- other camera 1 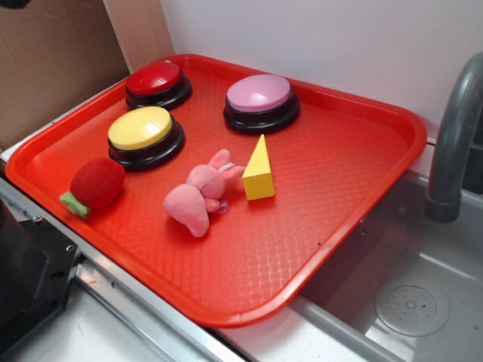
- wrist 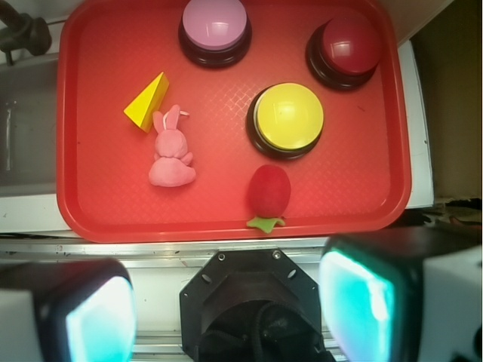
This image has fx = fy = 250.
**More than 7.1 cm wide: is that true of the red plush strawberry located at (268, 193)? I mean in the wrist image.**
no

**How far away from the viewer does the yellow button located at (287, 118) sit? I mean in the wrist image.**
25.8 cm

